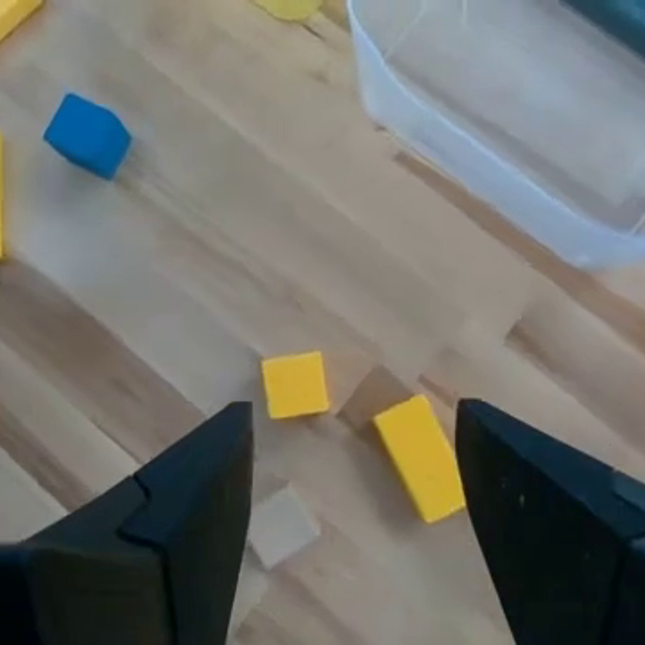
Prompt: to get to the yellow block @ (x=409, y=427), which way does the gripper go and how far on each axis
Use m. No need to be exact.
Response: Right 0.04 metres; down 0.10 metres; forward 0.17 metres.

Prompt: In image space from the wrist cam, does the gripper go up or down toward the blue block @ (x=86, y=135)?
Response: Up.

Prompt: Along the approach direction, how far is the blue block @ (x=86, y=135) past the fingertips? Use m. No need to be exact.
Response: 0.23 metres.

Prompt: Say whether the arm needs to shift left or right to align with the blue block @ (x=86, y=135).
Response: Left.

